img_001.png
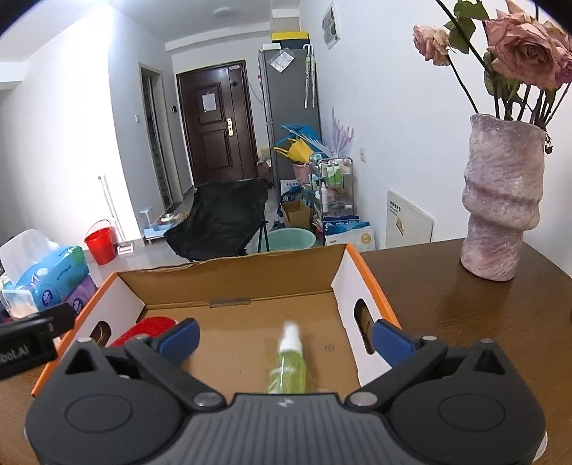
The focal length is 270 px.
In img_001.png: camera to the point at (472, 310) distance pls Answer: around 0.283 m
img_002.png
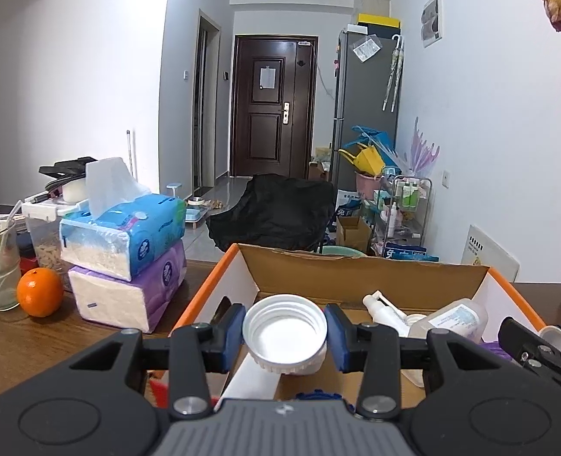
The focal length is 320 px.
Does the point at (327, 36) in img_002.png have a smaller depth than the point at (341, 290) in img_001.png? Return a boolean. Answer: false
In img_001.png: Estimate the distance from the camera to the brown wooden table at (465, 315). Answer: around 0.279 m
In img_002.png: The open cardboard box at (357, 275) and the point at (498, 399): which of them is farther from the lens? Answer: the open cardboard box at (357, 275)
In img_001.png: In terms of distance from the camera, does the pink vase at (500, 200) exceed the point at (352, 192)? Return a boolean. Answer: false
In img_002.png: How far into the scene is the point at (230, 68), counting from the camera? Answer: around 4.157 m
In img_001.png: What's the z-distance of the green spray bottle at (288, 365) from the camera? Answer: around 0.221 m
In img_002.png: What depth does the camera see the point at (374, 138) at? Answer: around 2.340 m
